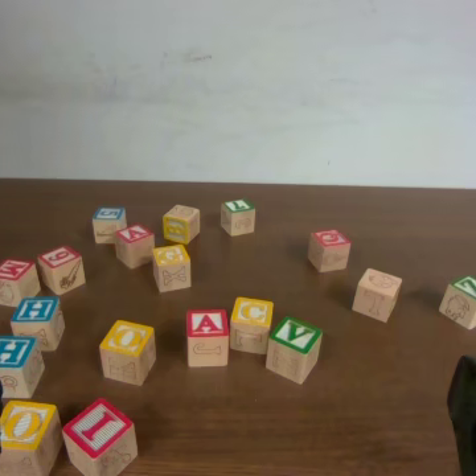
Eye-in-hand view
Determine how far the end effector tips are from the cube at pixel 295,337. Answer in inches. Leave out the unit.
8.8
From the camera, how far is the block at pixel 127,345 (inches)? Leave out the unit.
11.8
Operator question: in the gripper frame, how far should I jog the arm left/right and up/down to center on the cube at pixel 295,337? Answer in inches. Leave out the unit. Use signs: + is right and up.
2.4, -5.0
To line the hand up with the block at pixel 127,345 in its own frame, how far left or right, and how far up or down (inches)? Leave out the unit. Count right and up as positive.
-2.3, -5.0
